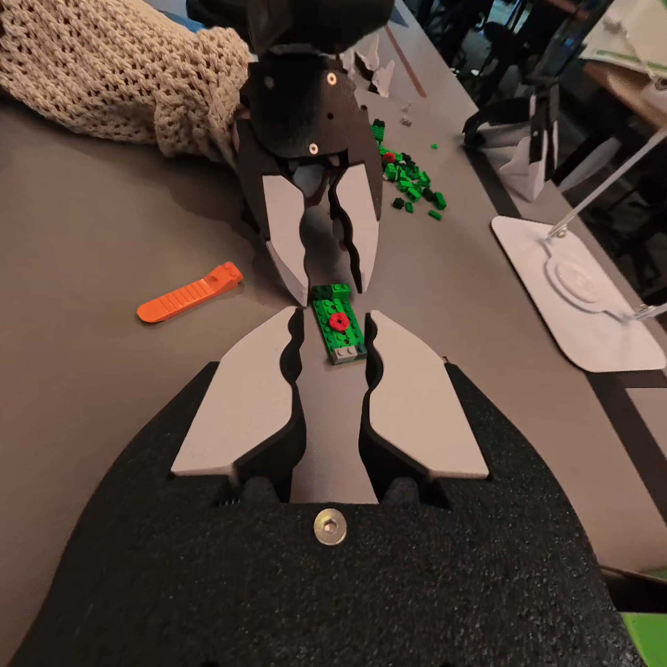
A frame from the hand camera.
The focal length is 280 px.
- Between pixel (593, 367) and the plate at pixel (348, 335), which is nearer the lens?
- Looks like the plate at pixel (348, 335).
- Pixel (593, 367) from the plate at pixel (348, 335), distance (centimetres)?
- Roughly 26.2 centimetres.
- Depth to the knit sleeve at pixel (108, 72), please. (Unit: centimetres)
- The depth is 21.8 centimetres.
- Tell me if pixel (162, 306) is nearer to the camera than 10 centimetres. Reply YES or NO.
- NO
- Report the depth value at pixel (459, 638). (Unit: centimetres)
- About 3.8 centimetres from the camera.
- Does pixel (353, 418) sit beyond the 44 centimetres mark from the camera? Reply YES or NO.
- NO
